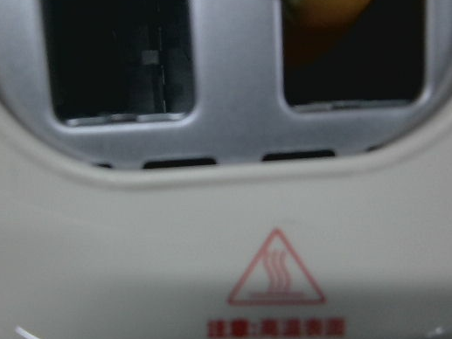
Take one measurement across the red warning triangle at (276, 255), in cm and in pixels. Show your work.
Physical span ≈ 1.4 cm
Edge pixels: (276, 229), (277, 304)
Span in the image = √((277 − 276)² + (304 − 229)²) = 75 px
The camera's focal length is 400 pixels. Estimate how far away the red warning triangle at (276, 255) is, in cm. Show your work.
Distance = focal length × physical span ÷ span in the image = 400 × 1.4 ÷ 75 = 7.5 cm
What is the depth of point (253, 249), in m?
0.072
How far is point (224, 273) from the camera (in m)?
0.073
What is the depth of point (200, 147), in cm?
7.4
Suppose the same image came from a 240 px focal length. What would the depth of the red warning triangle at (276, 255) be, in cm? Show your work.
Distance = focal length × physical span ÷ span in the image = 240 × 1.4 ÷ 75 = 4.5 cm
